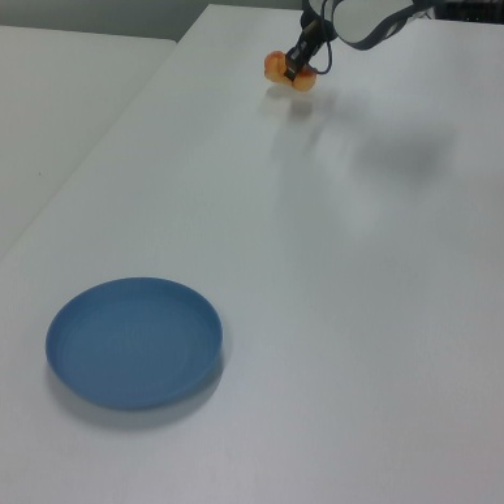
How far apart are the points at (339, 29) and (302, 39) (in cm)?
19.3
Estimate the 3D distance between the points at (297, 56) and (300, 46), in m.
0.02
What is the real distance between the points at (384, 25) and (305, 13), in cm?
23.9
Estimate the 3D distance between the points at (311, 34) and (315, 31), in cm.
1.0
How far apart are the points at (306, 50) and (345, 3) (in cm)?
22.5
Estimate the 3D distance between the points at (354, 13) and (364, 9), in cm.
1.5
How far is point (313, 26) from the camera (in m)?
1.38
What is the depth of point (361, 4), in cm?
117.7
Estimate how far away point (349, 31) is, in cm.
120.5
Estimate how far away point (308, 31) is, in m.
1.39
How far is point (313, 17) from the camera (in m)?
1.37
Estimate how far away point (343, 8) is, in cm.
119.8
